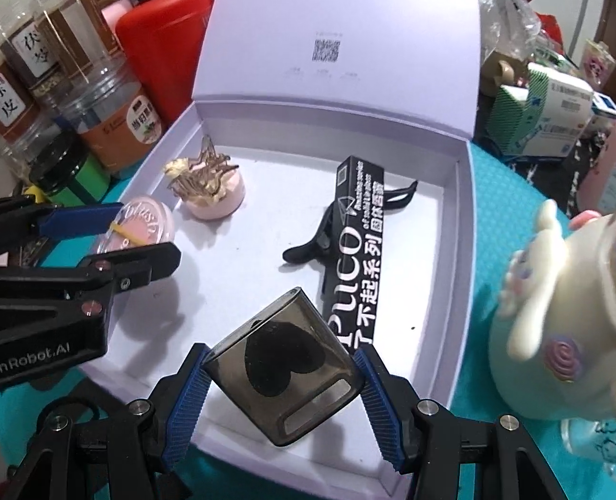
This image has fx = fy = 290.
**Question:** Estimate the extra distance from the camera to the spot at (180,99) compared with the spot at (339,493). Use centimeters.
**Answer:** About 15.0 cm.

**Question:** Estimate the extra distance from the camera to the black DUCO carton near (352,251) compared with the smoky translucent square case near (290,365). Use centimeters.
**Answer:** About 5.3 cm.

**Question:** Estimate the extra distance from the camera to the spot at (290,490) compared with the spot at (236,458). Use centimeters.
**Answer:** About 3.1 cm.

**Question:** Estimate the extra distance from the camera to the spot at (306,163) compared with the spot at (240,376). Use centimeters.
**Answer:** About 13.6 cm.

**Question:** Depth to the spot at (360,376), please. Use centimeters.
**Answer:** About 10.4 cm.

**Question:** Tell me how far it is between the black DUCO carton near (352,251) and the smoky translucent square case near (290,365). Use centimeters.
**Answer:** About 7.6 cm.

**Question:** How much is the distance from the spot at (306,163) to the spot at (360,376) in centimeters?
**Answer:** About 18.4 cm.

